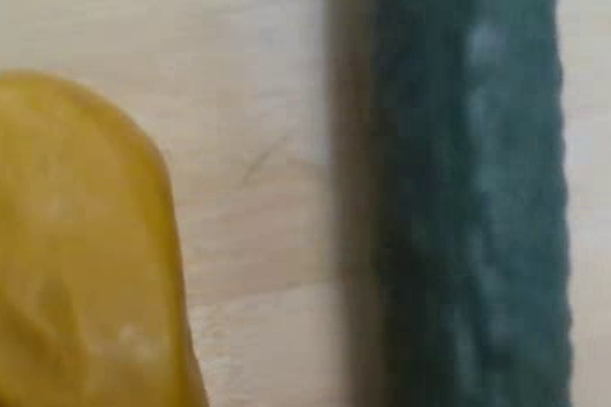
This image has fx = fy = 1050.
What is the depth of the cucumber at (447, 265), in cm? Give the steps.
Actual size ≈ 3.3 cm
Edges: (380, 269), (568, 258)
Apparent size = √((568 − 380)² + (269 − 258)²) = 188 px
Depth = focal length × actual size / apparent size = 1050 × 3.3 / 188 = 18.4 cm
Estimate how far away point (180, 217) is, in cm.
21.1
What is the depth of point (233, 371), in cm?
20.6
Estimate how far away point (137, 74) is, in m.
0.22
